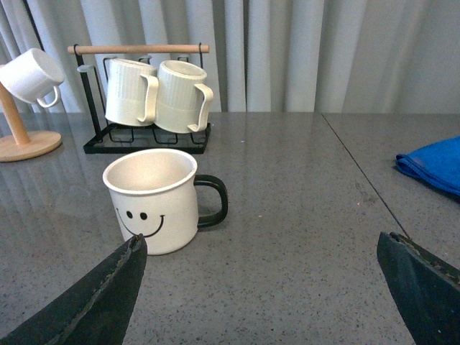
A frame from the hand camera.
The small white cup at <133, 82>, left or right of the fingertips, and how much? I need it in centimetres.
16 centimetres left
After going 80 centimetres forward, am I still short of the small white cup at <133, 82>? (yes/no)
no
